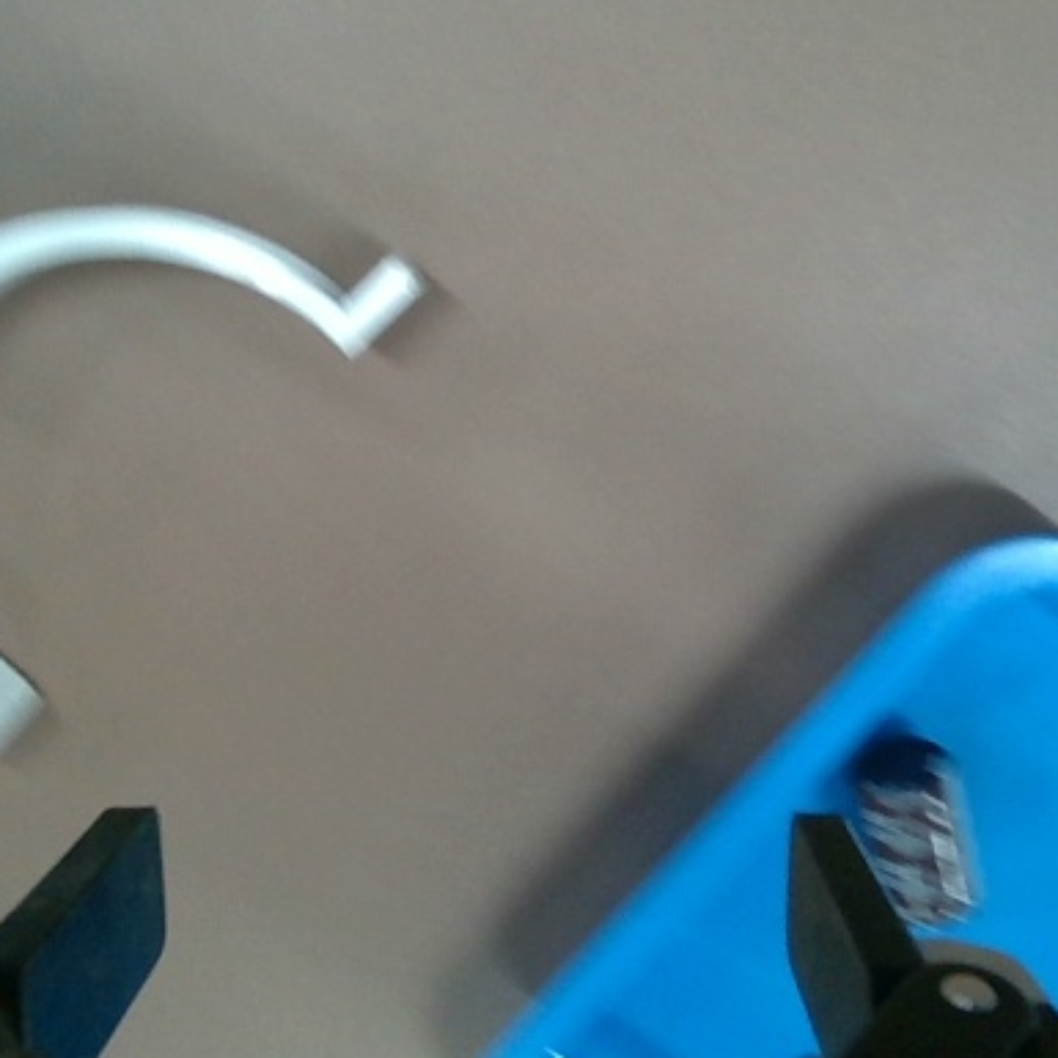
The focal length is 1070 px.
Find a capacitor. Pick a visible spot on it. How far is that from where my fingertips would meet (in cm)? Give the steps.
Where the fingertips would meet: pixel (475, 870), depth: about 16.4 cm
Capacitor: pixel (910, 823), depth: about 29.4 cm
Forward = object depth - fingertip depth = 29.4 - 16.4 = 13.0 cm
Right of the fingertips: about 11.3 cm
Down from the fingertips: about 3.6 cm
Straight-line distance = sqrt(forward^2 + right^2 + down^2) = sqrt(13.0^2 + 11.3^2 + 3.6^2) = 17.6 cm
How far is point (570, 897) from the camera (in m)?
0.337
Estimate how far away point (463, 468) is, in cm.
29.7
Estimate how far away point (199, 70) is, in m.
0.268
